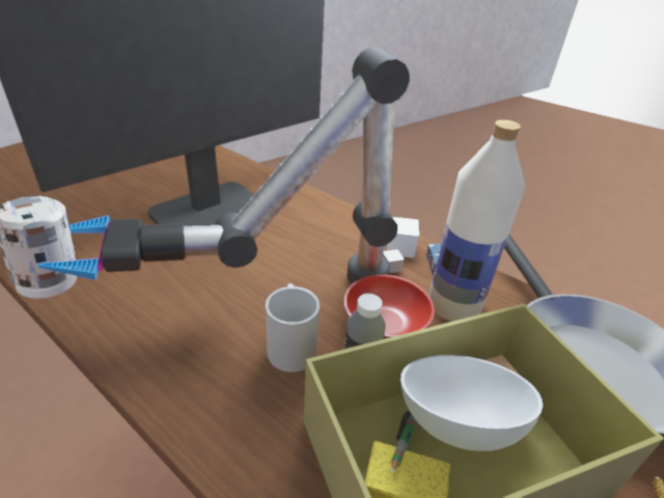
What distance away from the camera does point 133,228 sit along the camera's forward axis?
2.029 feet

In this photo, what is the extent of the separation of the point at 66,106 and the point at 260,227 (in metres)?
0.353

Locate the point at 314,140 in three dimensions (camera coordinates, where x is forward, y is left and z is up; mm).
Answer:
(603, 23, 143)

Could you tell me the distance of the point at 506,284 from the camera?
824 millimetres

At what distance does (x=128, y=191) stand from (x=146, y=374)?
532mm

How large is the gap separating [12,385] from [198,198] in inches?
52.05

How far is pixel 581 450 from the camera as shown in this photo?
0.554m

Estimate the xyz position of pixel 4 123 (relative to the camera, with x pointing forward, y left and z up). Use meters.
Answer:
(2.208, 1.625, 0.621)

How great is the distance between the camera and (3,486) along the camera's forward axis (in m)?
1.373

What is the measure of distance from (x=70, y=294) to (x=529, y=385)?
2.264 feet

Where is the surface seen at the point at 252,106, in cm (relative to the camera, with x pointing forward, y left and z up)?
(89.4, 15.6, 28.0)

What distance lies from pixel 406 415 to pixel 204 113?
0.617 m

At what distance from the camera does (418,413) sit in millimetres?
469

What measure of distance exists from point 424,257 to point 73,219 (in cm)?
70.6

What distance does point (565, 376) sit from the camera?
21.89 inches

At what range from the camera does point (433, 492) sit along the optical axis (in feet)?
1.576

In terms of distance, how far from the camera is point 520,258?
79.1cm

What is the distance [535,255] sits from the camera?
8.273ft
